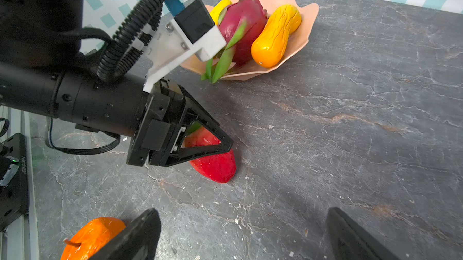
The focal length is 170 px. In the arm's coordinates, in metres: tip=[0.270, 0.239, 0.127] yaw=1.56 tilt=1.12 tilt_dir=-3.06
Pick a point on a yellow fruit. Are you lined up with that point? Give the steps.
Yellow fruit: pixel (268, 46)
Going straight down, the gripper lands at: (261, 239)
Offset right in the picture ≈ 0.033 m
Offset up in the picture ≈ 0.212 m
Picture right, in the arm's axes = (cos(yaw), sin(yaw)) = (cos(1.56), sin(1.56)) = (0.011, 1.000)
Picture up, in the arm's axes = (-sin(yaw), cos(yaw)) = (-1.000, 0.011)
Move = offset right * picture right + offset up * picture up = 0.033 * (0.011, 1.000) + 0.212 * (-1.000, 0.011) = (-0.212, 0.035) m
New position = tip + move = (0.270, 0.239) + (-0.212, 0.035) = (0.058, 0.274) m
Distance to move = sqrt((-0.212)^2 + 0.035^2) = 0.215 m
Lined up (within 0.02 m)? 0.215 >= 0.02, so no
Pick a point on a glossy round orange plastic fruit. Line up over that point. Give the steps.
Glossy round orange plastic fruit: pixel (93, 236)
Going straight down, the gripper lands at: (261, 239)
Offset right in the picture ≈ -0.175 m
Offset up in the picture ≈ 0.003 m
Picture right, in the arm's axes = (cos(yaw), sin(yaw)) = (cos(1.56), sin(1.56)) = (0.011, 1.000)
Picture up, in the arm's axes = (-sin(yaw), cos(yaw)) = (-1.000, 0.011)
Move = offset right * picture right + offset up * picture up = -0.175 * (0.011, 1.000) + 0.003 * (-1.000, 0.011) = (-0.005, -0.175) m
New position = tip + move = (0.270, 0.239) + (-0.005, -0.175) = (0.265, 0.064) m
Distance to move = sqrt((-0.005)^2 + (-0.175)^2) = 0.175 m
Lined up already (within 0.02 m)? 0.175 >= 0.02, so no
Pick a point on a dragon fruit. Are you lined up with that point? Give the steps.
Dragon fruit: pixel (242, 18)
Going straight down, the gripper lands at: (261, 239)
Offset right in the picture ≈ -0.001 m
Offset up in the picture ≈ 0.266 m
Picture right, in the arm's axes = (cos(yaw), sin(yaw)) = (cos(1.56), sin(1.56)) = (0.011, 1.000)
Picture up, in the arm's axes = (-sin(yaw), cos(yaw)) = (-1.000, 0.011)
Move = offset right * picture right + offset up * picture up = -0.001 * (0.011, 1.000) + 0.266 * (-1.000, 0.011) = (-0.266, 0.002) m
New position = tip + move = (0.270, 0.239) + (-0.266, 0.002) = (0.004, 0.241) m
Distance to move = sqrt((-0.266)^2 + 0.002^2) = 0.266 m
Lined up (within 0.02 m)? 0.266 >= 0.02, so no
